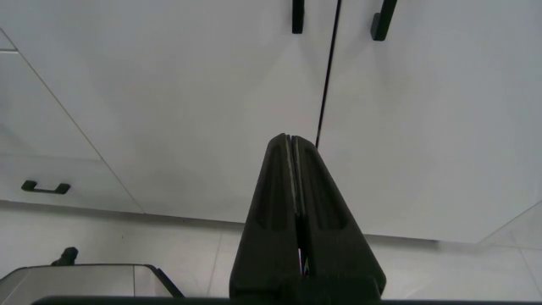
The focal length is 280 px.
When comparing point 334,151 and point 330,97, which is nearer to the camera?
point 330,97

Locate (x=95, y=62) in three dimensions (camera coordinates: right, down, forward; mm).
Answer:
(-221, -115, 345)

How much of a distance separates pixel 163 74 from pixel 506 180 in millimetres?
587

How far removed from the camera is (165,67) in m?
0.35

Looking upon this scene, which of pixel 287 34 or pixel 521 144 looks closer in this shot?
pixel 287 34

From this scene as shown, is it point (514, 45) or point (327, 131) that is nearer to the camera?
point (514, 45)

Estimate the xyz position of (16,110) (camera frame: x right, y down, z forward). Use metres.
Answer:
(-0.395, -0.067, 0.425)

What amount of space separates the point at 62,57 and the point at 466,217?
0.78 meters

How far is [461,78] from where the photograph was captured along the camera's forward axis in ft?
1.09

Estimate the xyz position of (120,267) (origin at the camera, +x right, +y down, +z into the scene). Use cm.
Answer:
(-24.6, 18.7, 45.1)

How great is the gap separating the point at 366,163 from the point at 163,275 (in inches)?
16.08

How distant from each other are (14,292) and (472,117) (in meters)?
0.76

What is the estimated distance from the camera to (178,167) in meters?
0.53

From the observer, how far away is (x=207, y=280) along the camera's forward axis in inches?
27.16

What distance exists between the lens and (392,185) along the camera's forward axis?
0.53m

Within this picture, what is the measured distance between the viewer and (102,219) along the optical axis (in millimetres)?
787

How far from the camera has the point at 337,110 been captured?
1.272 feet

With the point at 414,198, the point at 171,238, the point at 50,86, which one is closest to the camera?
the point at 50,86

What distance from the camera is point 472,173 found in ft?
1.57

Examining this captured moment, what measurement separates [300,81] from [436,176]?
0.33m

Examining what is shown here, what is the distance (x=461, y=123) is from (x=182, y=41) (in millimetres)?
389

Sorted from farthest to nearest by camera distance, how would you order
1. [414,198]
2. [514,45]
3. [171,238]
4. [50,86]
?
[171,238] > [414,198] > [50,86] > [514,45]

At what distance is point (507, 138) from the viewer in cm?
40.7
